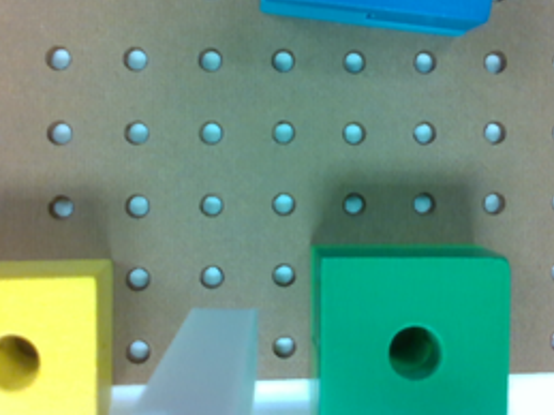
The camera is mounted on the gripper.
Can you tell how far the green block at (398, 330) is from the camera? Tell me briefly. Roughly 205 millimetres.
